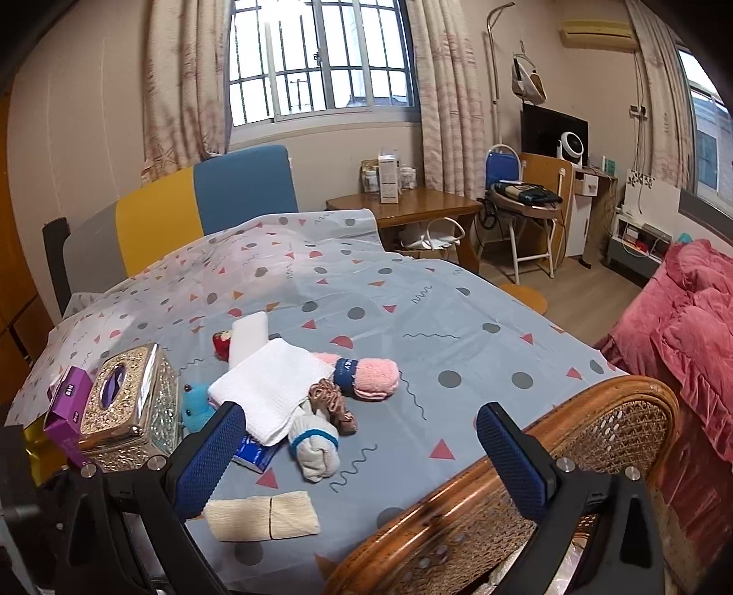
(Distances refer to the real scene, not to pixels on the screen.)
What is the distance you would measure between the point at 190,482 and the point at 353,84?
1753 mm

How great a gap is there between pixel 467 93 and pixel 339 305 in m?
1.419

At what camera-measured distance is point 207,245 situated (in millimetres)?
831

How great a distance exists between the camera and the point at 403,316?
0.484 m

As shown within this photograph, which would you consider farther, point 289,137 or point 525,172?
point 525,172

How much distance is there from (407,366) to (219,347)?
298mm

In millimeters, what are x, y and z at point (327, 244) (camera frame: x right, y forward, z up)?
(-92, 785, 216)

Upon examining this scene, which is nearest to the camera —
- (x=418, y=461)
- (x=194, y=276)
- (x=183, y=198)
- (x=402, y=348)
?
(x=418, y=461)

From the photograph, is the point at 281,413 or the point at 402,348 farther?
the point at 402,348

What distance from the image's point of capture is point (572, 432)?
14.8cm

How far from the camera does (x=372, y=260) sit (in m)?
0.694

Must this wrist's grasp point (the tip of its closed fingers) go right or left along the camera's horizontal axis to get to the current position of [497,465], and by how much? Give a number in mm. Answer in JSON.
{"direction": "right", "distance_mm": 49}

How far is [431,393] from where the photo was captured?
13.43 inches

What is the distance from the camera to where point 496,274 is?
1595 mm

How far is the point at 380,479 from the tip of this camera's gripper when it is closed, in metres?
0.177

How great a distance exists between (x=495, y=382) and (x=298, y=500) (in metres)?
0.278

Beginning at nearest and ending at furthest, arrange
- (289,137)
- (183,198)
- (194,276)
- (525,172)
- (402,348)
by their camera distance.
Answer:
(402,348) → (194,276) → (183,198) → (289,137) → (525,172)

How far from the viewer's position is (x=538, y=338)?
392mm

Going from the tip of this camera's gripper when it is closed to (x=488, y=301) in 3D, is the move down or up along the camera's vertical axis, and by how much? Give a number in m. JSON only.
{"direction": "up", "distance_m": 0.071}

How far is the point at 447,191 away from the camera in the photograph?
52.26 inches

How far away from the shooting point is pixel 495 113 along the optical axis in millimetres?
1309

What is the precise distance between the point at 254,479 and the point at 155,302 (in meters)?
0.682

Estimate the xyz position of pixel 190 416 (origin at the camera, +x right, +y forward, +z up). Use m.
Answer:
(-0.209, 0.288, -0.120)

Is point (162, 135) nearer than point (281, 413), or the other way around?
point (281, 413)

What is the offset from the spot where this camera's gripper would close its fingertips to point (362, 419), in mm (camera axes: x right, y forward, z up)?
(2, 193, -82)

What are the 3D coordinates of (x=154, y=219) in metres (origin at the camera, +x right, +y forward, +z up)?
(-0.803, 0.832, 0.394)

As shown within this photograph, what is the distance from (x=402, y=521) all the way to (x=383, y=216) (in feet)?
3.072
